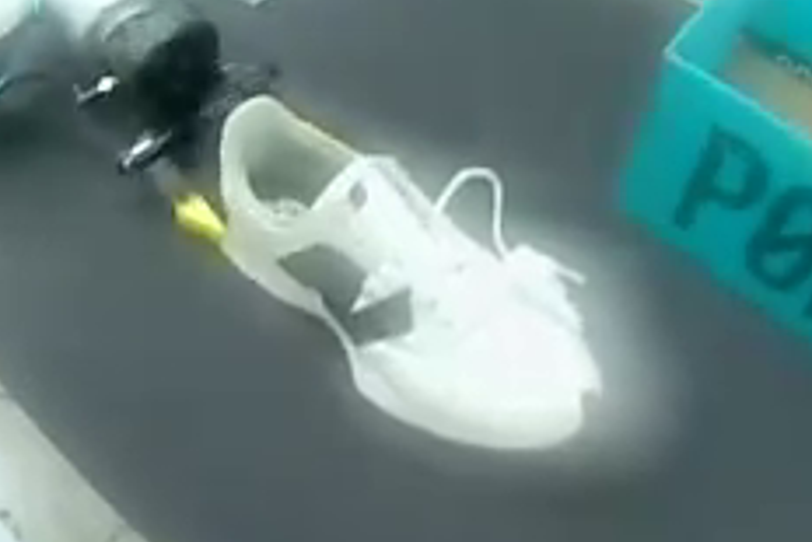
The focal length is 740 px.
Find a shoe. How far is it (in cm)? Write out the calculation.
Position in the image: (467, 344)
Edge pixels: (249, 101), (572, 432)
Span in the image = sqrt((572 - 249)^2 + (432 - 101)^2) = 462 px
True span ≈ 28.1 cm
Distance = focal length * true span / span in the image = 740 * 28.1 / 462 = 45.0 cm
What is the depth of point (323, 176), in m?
0.475
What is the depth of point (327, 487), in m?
0.445
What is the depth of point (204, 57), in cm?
49.2
